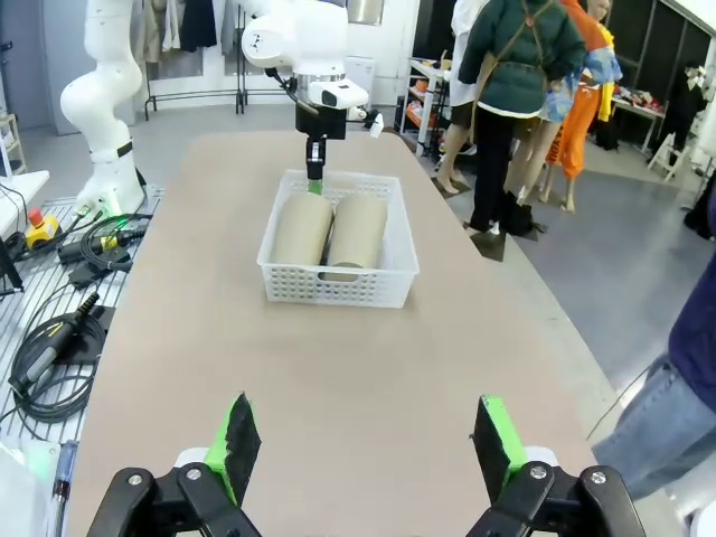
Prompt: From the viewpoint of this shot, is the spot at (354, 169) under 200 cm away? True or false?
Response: True

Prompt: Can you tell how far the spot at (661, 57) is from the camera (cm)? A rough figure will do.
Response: Approx. 391 cm

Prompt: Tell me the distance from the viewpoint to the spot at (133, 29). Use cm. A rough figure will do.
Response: Approx. 287 cm

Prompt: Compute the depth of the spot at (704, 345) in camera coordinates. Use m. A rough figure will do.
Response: Approx. 0.49 m

